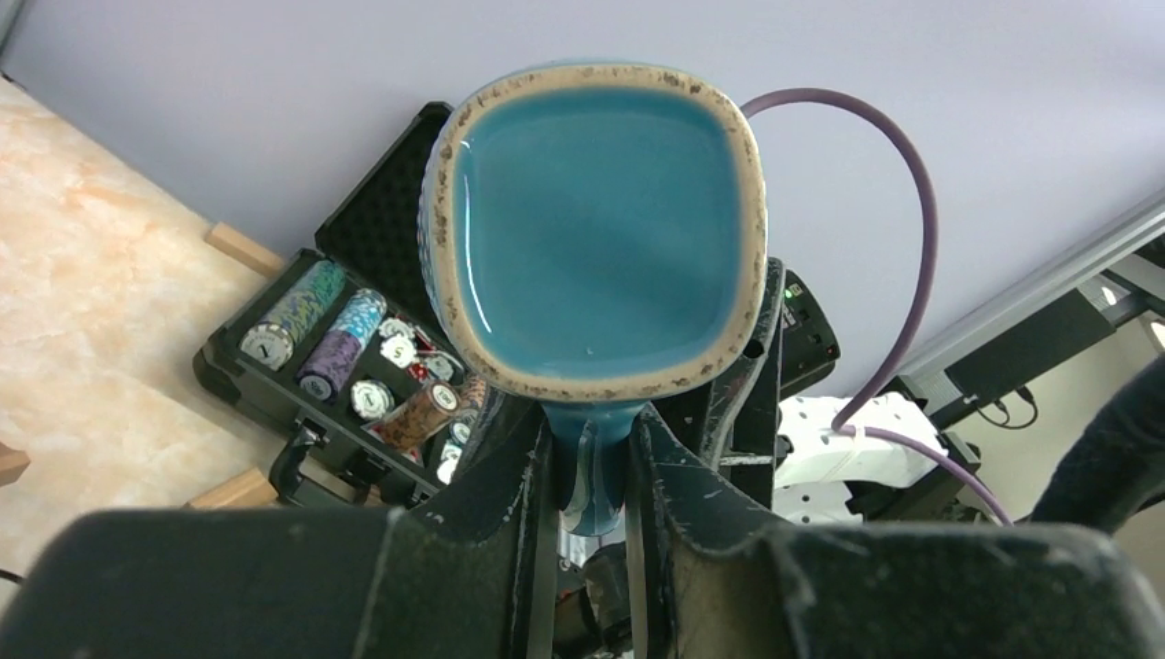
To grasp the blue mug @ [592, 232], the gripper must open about 2 inches.
